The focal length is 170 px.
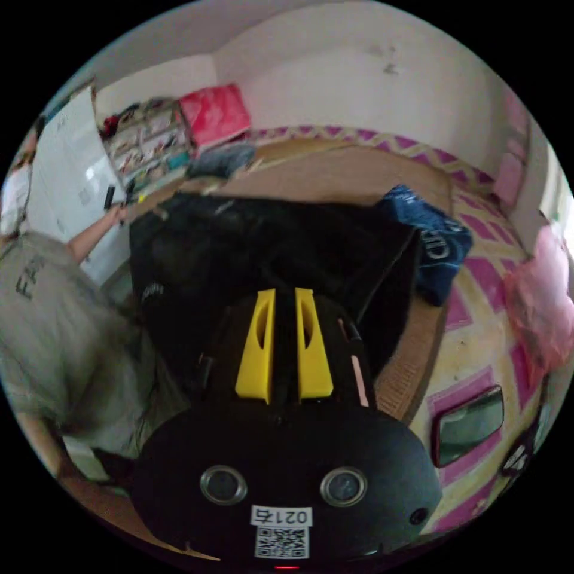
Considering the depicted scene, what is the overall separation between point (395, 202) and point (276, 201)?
340 millimetres

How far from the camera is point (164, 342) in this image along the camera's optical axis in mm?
278

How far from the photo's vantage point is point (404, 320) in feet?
0.68

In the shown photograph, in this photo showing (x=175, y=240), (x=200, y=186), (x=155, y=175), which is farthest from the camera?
(x=155, y=175)

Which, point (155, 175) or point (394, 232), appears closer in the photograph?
point (394, 232)

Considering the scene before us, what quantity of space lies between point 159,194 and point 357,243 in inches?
53.87

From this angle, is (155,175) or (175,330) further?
(155,175)

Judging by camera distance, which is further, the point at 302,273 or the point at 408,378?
the point at 302,273

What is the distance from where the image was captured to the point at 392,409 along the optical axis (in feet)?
0.57

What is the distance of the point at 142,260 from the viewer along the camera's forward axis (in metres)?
0.45

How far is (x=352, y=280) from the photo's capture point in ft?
0.86

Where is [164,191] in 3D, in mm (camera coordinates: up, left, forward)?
(745, 920, 927)

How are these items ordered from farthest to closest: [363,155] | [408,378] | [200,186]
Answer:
[363,155] → [200,186] → [408,378]

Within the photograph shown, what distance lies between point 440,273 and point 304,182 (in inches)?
22.97

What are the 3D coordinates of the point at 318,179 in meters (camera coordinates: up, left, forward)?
(0.465, -0.128, 0.611)

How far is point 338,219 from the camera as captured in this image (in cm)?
35.1

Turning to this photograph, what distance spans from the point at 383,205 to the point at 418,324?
274mm

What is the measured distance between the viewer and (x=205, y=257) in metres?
0.38

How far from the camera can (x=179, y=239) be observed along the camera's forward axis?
455 mm

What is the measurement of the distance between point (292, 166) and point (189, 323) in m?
0.88

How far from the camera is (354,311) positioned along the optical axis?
0.739ft

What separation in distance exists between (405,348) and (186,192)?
1059 millimetres

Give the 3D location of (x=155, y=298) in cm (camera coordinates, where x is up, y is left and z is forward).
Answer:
(-1.5, 32.6, 34.5)
